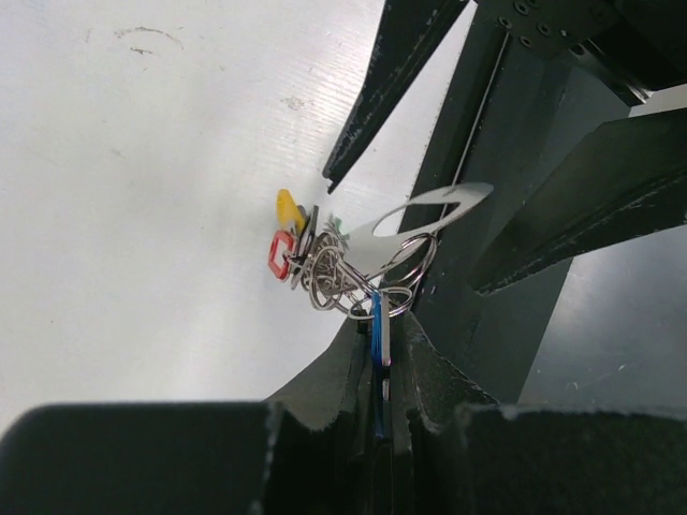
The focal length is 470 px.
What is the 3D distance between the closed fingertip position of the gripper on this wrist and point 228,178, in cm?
27.2

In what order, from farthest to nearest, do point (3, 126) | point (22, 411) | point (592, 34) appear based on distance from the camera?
point (22, 411)
point (3, 126)
point (592, 34)

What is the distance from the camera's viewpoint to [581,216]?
12.8cm

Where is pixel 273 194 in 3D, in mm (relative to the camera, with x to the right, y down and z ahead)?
(-56, -51, 390)

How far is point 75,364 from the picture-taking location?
397 mm

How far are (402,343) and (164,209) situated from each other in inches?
12.60

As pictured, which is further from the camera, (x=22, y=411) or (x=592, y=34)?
(x=22, y=411)

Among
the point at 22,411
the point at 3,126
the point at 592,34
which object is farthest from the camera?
the point at 22,411

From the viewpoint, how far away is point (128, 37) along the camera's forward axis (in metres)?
0.36

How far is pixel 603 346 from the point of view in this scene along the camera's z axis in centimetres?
43.0

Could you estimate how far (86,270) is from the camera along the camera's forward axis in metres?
0.39

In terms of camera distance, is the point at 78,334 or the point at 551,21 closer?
the point at 551,21

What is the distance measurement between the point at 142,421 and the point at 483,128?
1.340 feet

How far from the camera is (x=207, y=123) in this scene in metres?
0.38

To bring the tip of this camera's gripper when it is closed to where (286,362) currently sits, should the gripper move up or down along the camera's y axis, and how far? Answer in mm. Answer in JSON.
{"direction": "down", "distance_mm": 71}

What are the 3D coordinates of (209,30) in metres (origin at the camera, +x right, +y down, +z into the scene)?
(-0.101, -0.173, 0.368)

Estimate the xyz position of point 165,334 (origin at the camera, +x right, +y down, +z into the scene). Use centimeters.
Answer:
(-14.5, 6.3, 39.9)

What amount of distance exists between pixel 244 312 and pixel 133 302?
87 millimetres

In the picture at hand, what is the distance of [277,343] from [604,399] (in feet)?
1.07

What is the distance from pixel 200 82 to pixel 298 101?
0.248 ft

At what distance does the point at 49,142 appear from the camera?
37.1 centimetres

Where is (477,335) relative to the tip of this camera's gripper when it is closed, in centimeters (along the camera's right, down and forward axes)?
(10.9, 5.2, 27.1)

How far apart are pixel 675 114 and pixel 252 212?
317 mm

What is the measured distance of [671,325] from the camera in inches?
17.06

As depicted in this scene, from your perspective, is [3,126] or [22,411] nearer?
[3,126]

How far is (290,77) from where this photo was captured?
1.239ft

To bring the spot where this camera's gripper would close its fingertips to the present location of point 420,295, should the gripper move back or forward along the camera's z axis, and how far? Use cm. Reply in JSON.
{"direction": "forward", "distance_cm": 26.5}
